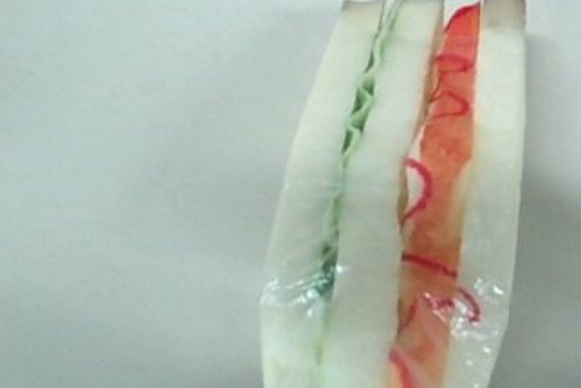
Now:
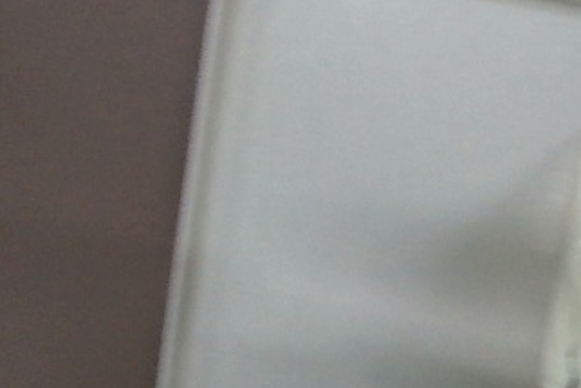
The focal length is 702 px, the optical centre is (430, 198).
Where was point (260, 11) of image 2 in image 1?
out of view
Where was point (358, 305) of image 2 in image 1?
[101, 272]
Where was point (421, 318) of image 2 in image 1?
[189, 285]
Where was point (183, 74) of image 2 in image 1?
out of view
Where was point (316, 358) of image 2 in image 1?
[51, 346]
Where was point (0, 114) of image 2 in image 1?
out of view
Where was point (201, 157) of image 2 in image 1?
out of view
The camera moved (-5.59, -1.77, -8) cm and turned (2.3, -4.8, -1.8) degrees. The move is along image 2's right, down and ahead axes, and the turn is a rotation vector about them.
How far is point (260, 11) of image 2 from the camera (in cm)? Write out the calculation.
Match in image 1: out of view, so can't triangulate
Estimated depth ≈ 29.7 cm
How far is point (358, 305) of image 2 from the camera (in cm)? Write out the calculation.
Match in image 1: (101, 272)
Lens distortion: small
Corrected for the turn = (101, 272) rotated by (-2.3, 4.8, 1.8) degrees = (166, 288)
Shift in x = 166 - 358 = -192 px
Pixels from centre = 166 - 430 = -264 px
Depth = (focal length × move right - pixels from centre × move ahead) / shift = (702 × (-5.59) - (-264) × (-8)) / (-192) = (-3924.18 - 2112) / (-192) = -6036.18 / (-192) = 31.4 cm
